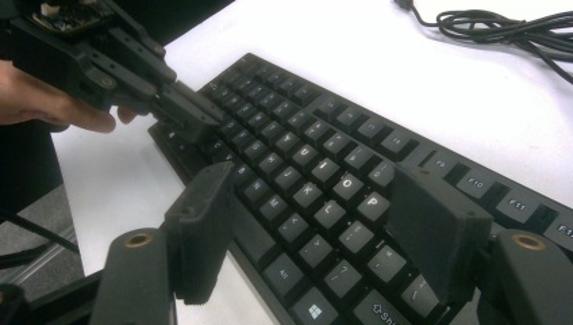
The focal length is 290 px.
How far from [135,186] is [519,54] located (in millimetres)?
320

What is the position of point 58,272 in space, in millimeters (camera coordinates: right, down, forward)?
(-821, 398, 1052)

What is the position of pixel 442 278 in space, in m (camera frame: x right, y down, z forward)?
(0.039, 0.029, 0.073)

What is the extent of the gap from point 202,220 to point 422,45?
260 mm

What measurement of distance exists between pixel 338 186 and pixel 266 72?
141mm

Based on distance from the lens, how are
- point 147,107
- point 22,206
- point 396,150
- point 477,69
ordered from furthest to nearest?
point 22,206 > point 477,69 > point 147,107 > point 396,150

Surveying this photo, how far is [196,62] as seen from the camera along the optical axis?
14.19 inches

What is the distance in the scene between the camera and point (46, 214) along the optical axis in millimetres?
1267

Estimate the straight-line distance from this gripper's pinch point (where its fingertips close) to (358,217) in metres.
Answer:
0.06

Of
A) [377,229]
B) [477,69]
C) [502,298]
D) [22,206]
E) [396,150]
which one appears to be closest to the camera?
[502,298]

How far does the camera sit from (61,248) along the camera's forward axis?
1113 millimetres

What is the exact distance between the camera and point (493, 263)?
0.06 m

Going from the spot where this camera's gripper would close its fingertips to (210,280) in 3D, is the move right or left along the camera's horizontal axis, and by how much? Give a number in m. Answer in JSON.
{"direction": "left", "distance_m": 0.028}

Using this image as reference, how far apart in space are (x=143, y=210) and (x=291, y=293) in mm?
149

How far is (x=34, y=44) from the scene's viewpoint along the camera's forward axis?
0.509ft

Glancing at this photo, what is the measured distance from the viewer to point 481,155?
0.577ft

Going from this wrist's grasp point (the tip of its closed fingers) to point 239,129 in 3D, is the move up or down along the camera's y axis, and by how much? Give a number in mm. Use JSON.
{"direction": "up", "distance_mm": 32}

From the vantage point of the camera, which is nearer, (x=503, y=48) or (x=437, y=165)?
(x=437, y=165)

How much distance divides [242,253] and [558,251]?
0.14 m

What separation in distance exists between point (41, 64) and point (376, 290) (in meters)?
0.21

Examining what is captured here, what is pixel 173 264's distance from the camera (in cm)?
6.8

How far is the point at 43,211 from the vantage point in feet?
4.22

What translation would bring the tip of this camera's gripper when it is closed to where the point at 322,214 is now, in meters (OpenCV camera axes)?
(0.011, 0.022, 0.046)

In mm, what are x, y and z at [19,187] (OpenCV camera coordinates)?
(-962, 90, 1053)

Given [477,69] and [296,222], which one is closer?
[296,222]

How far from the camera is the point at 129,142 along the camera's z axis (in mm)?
296

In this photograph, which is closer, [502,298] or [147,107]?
[502,298]
